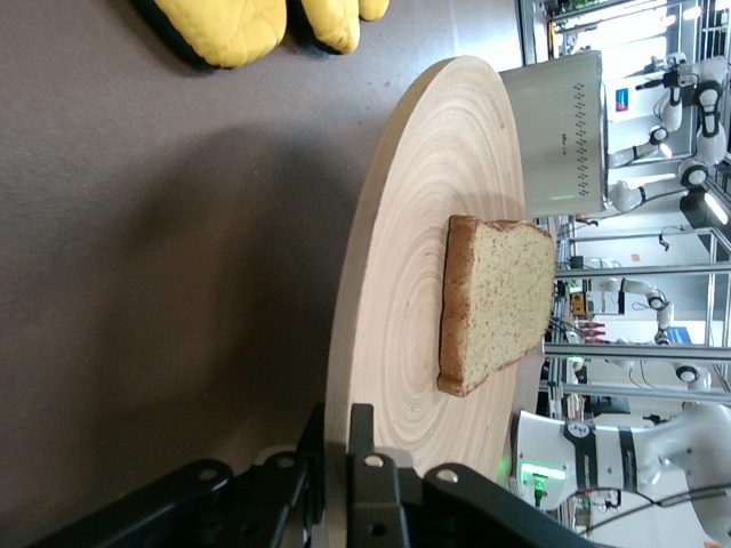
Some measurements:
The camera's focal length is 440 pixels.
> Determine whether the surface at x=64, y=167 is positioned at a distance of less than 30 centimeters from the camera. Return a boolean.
true
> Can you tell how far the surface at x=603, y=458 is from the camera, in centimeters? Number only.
81
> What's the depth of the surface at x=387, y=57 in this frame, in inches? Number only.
15
